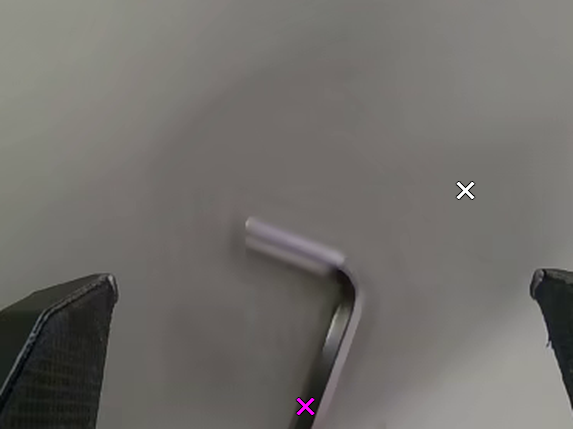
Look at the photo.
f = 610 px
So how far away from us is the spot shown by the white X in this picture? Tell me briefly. 0.129 m.
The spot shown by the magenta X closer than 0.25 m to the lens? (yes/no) Yes.
